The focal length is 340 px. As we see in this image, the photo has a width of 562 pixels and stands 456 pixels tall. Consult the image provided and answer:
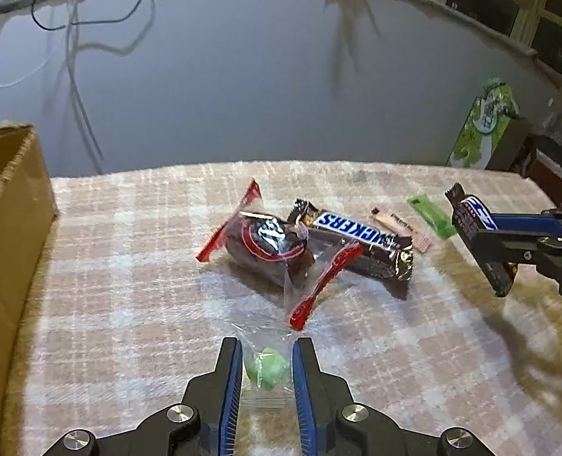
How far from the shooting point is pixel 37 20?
38.3 cm

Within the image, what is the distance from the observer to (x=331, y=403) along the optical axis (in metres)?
0.082

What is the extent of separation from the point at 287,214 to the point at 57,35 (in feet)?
1.741

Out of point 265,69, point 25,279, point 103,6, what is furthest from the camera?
point 265,69

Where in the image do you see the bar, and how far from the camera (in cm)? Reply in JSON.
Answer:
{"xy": [474, 219], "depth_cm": 18.8}

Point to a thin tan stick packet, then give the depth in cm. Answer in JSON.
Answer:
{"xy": [402, 225], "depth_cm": 24.3}

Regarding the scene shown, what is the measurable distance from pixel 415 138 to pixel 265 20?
0.498 metres

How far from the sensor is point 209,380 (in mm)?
90

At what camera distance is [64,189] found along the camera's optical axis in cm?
21.3

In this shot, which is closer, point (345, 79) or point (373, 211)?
point (373, 211)

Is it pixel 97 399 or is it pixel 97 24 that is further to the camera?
pixel 97 24

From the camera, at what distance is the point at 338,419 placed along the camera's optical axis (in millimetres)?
74

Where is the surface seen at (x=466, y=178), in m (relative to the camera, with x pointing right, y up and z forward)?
(0.204, 0.058, 0.338)

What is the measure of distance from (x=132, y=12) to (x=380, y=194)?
1.629ft

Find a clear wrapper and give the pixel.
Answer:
(269, 372)

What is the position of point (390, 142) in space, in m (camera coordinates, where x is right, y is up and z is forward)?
(0.275, 0.219, 0.819)

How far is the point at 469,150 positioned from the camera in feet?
2.678

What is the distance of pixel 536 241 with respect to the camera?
0.493 feet

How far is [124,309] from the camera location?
0.157 metres

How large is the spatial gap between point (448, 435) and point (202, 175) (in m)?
0.231
